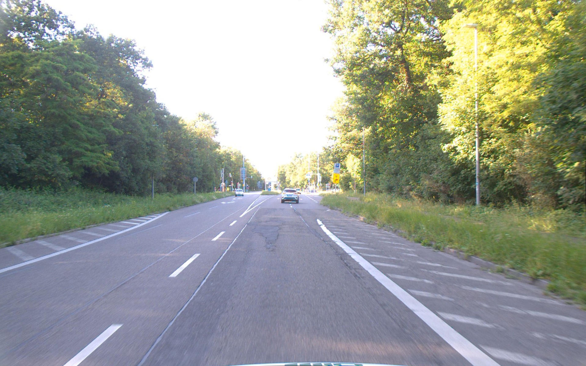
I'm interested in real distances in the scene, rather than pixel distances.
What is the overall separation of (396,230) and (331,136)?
51.8 meters

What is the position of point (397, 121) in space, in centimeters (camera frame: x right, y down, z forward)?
(723, -405, 3572)

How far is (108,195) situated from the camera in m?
42.1

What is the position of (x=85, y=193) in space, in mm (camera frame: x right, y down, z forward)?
(-16295, 1005, 37890)

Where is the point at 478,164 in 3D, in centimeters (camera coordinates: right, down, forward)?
(843, -70, 2303)

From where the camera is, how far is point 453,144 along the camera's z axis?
2575 centimetres

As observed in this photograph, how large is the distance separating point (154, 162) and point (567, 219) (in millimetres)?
44759

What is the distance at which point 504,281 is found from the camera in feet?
29.1

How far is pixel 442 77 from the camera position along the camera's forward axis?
33629 millimetres

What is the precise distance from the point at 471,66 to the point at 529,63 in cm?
463

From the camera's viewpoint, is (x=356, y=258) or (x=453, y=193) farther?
(x=453, y=193)

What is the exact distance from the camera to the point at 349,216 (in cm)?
2930

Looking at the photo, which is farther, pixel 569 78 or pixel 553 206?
pixel 553 206

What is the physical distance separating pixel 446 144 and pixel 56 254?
20.3m

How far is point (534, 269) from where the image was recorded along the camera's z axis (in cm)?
896

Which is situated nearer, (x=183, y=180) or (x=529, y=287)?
(x=529, y=287)

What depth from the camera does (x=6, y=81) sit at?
3698cm

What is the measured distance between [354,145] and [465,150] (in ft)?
132

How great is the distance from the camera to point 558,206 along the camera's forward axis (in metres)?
19.4

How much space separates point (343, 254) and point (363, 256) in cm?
56

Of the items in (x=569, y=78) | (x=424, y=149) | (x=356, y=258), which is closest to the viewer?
(x=356, y=258)

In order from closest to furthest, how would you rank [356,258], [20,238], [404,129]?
[356,258] → [20,238] → [404,129]

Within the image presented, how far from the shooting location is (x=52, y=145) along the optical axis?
35860 millimetres
